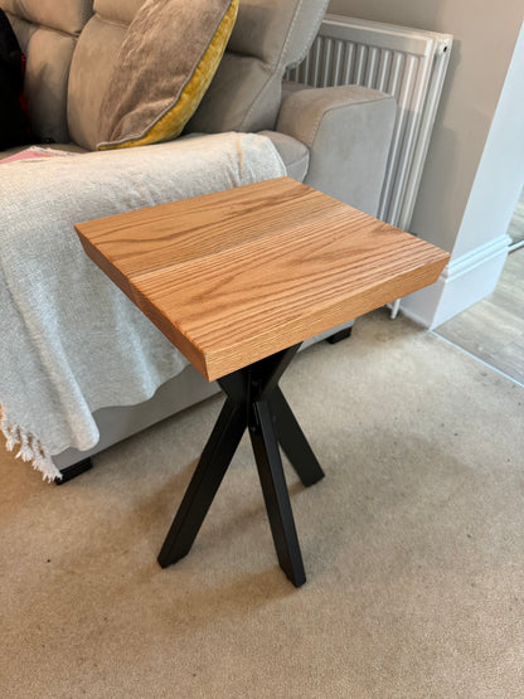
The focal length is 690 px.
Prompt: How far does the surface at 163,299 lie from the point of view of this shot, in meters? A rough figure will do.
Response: 0.9m.

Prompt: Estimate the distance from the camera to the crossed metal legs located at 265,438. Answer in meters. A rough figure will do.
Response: 1.1m.

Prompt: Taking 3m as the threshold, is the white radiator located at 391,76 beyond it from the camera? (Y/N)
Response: N.

